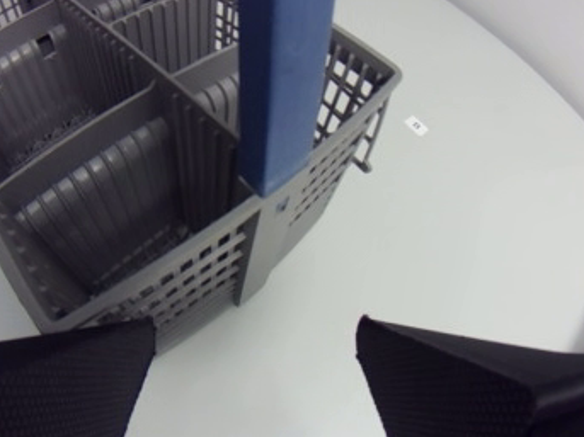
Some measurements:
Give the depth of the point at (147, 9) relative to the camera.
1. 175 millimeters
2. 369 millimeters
1
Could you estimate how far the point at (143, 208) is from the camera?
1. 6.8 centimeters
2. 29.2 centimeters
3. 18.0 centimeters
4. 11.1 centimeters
3
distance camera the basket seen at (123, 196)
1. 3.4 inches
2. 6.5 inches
2
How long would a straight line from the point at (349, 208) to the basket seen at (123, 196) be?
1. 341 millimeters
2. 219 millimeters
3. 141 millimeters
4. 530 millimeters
3
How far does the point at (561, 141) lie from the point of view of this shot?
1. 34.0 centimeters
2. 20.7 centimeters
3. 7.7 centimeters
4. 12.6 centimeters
1
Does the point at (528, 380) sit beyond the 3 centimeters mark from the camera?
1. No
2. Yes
2
